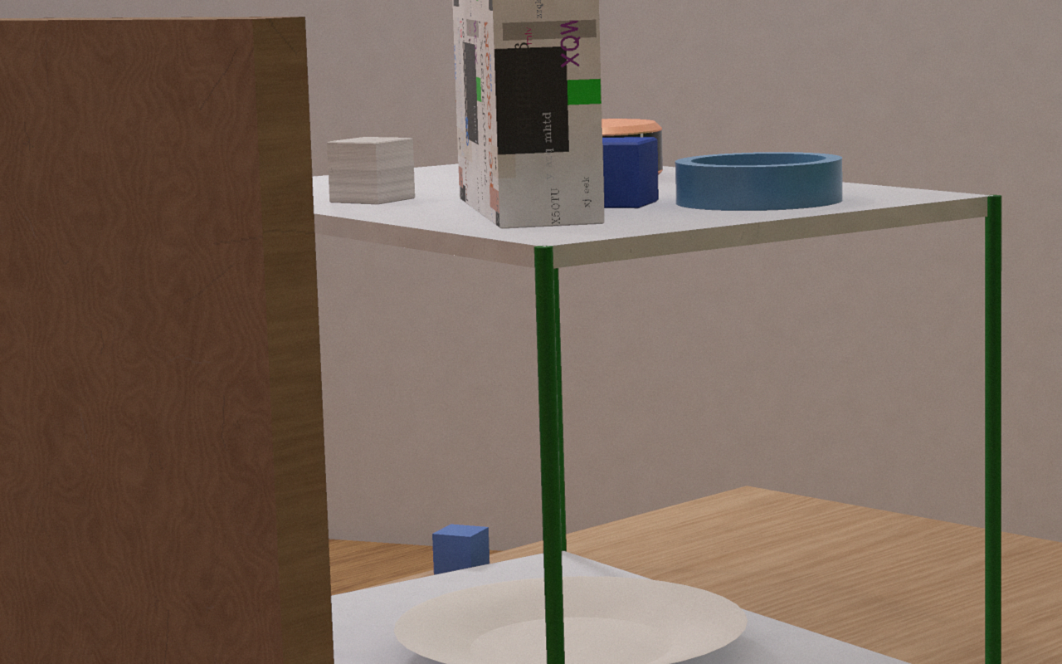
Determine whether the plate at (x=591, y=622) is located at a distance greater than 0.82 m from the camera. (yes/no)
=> yes
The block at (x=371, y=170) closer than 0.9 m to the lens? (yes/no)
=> no
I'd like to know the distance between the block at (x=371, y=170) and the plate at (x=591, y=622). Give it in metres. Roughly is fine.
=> 0.3 m
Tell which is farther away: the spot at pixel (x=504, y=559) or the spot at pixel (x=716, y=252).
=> the spot at pixel (x=716, y=252)
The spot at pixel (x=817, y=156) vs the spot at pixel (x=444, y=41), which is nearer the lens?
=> the spot at pixel (x=817, y=156)
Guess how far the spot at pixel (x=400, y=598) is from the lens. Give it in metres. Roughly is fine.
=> 1.6 m
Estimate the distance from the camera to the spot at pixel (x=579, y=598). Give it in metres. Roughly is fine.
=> 1.6 m
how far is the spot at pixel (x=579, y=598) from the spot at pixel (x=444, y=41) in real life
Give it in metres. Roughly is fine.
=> 2.9 m
